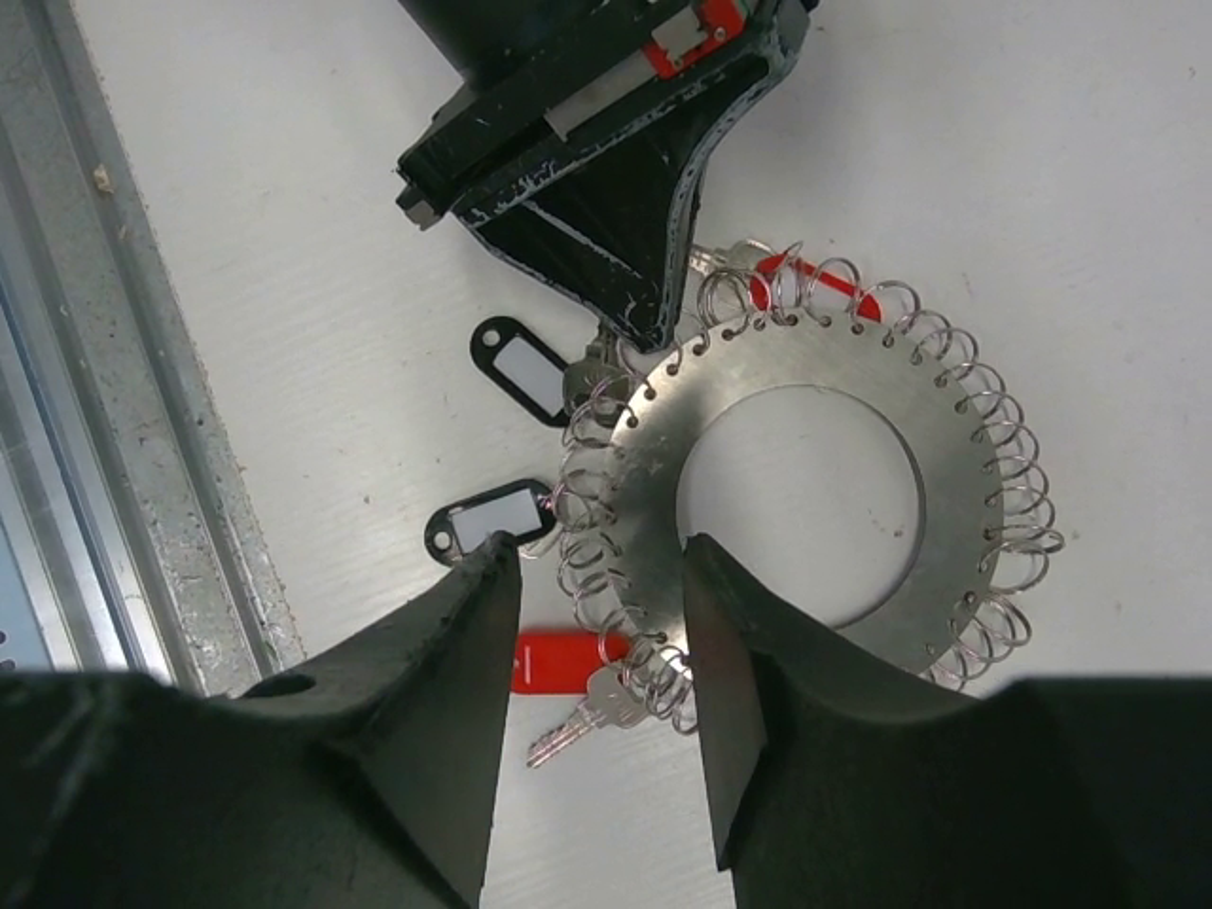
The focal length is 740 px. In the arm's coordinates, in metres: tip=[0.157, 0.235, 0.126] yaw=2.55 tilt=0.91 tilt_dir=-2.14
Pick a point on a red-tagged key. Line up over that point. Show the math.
Red-tagged key: pixel (553, 661)
Where the gripper would land: (612, 520)
Offset right in the image ≈ -0.021 m
Offset up in the image ≈ -0.050 m
Image right, in the arm's axes = (cos(yaw), sin(yaw)) = (cos(2.55), sin(2.55)) = (-0.830, 0.558)
Image up, in the arm's axes = (-sin(yaw), cos(yaw)) = (-0.558, -0.830)
Move = offset right × image right + offset up × image up = -0.021 × (-0.830, 0.558) + (-0.050) × (-0.558, -0.830) = (0.045, 0.030) m
New position = tip + move = (0.157, 0.235) + (0.045, 0.030) = (0.202, 0.265) m
Length of the move = √(0.045² + 0.030²) = 0.054 m
Lined up already (within 0.02 m)? 0.054 ≥ 0.02, so no
